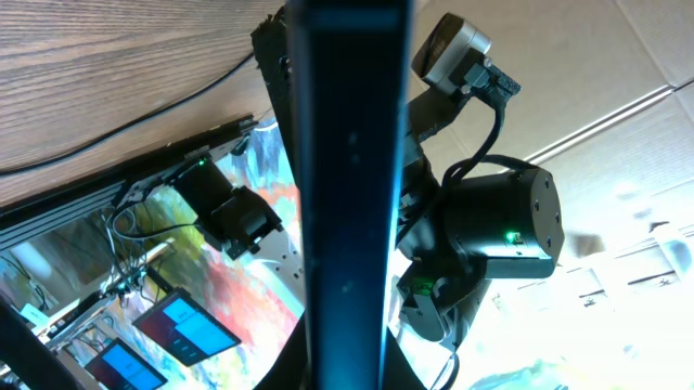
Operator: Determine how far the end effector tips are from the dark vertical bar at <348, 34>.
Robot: I'd put it at 7.6 centimetres.
